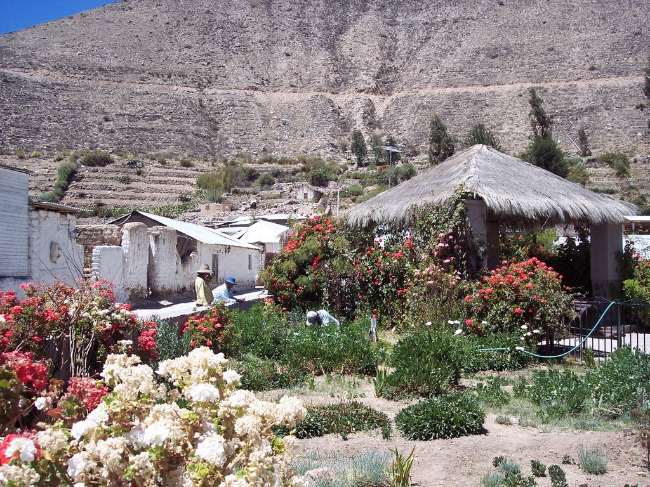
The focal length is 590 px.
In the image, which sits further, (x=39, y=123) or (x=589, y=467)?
(x=39, y=123)

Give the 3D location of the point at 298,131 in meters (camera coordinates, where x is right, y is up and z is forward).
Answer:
(-3.08, 12.78, 67.06)

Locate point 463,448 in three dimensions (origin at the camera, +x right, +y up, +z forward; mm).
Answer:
(1195, -1772, 5090)

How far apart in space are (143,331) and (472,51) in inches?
2995

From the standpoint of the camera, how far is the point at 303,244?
13.0 metres

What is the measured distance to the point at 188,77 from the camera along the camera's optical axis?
73625mm

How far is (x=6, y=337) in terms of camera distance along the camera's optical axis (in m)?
4.40

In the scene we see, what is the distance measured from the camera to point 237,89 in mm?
73375

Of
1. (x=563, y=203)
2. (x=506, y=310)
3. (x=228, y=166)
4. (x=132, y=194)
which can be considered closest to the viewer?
(x=506, y=310)

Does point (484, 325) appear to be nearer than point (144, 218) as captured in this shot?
Yes

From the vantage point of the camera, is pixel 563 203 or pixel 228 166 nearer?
pixel 563 203

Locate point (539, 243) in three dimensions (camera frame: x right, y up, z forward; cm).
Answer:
(608, -1, 1669)

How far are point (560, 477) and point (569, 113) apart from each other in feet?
209

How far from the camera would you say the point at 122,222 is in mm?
20859

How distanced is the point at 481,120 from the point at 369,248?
54764 mm

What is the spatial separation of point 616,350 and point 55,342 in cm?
649

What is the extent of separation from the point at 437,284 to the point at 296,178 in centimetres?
4224

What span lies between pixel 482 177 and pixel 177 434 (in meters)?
9.75

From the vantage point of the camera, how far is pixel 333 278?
12.2m

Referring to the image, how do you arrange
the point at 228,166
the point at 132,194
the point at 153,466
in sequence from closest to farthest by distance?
the point at 153,466 < the point at 132,194 < the point at 228,166

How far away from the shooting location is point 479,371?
8203 mm

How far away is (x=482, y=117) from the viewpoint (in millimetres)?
63844

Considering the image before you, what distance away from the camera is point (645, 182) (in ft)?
141
